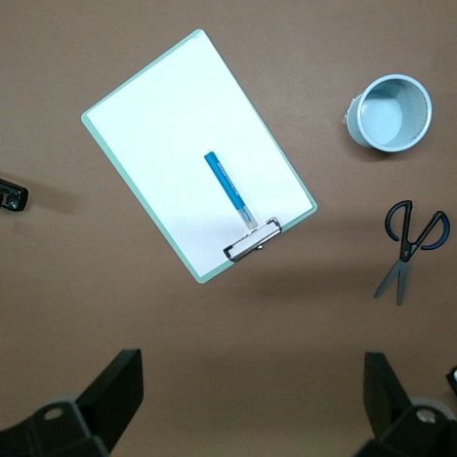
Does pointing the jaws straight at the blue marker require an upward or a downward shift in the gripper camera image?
up
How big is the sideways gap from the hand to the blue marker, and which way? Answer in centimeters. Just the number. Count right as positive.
-6.9
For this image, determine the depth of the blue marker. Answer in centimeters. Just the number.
55.0
